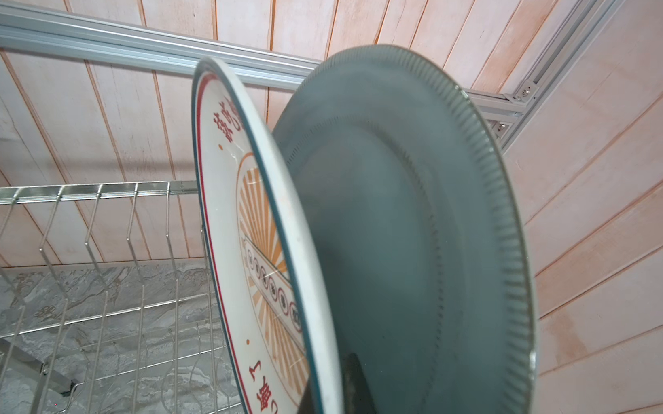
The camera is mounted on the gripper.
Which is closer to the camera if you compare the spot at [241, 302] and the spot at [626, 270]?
The spot at [241, 302]
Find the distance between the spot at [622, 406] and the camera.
0.361 m
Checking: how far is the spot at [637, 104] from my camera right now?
0.356 m
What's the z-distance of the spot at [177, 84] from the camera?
0.361 m
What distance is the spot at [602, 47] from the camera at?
0.387 m
